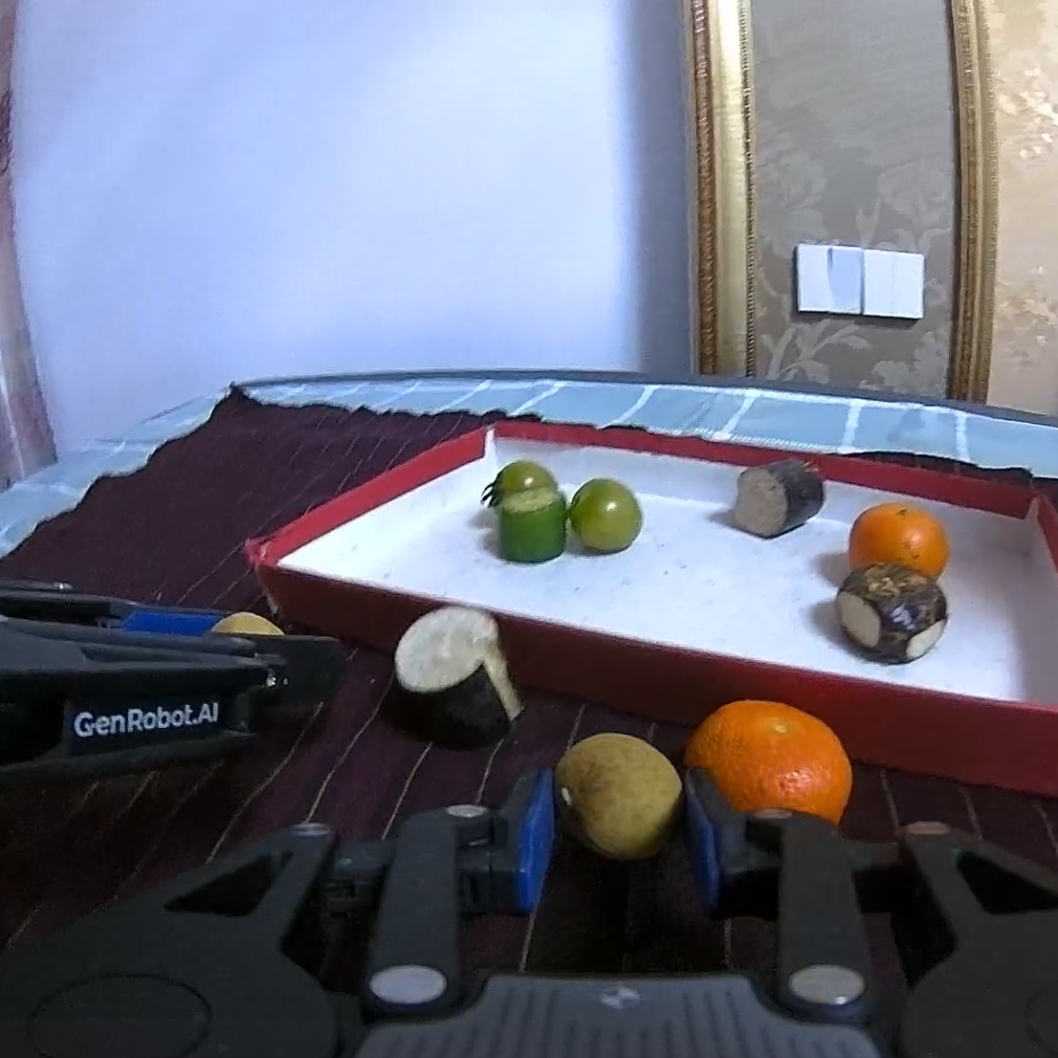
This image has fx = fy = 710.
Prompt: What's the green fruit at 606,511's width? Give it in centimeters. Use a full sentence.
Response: The green fruit at 606,511 has a width of 3.5 centimeters.

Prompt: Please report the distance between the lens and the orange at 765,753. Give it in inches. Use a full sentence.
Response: The distance from the camera to the orange at 765,753 is 6.6 inches.

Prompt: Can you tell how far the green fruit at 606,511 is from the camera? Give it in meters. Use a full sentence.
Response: The green fruit at 606,511 sits 0.321 meters from the camera.

